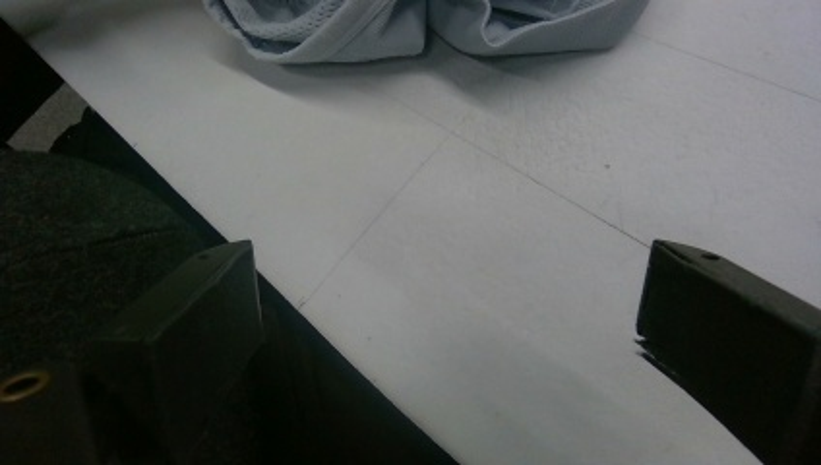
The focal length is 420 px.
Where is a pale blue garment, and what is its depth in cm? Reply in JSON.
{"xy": [291, 31], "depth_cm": 21.8}
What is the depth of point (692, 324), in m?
0.082
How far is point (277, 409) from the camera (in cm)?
17.3
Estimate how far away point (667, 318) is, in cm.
8.8
